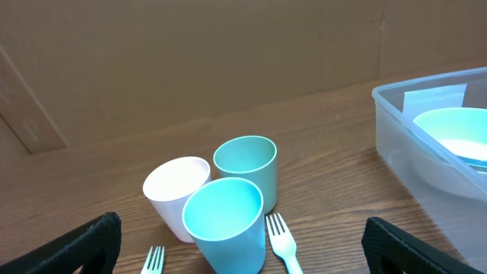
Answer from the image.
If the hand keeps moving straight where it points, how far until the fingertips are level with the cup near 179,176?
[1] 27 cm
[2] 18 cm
2

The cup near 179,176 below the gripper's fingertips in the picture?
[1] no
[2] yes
1

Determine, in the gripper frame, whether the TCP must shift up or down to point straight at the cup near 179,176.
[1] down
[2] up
1

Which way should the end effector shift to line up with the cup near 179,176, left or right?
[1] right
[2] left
2

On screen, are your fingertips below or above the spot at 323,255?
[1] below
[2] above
2

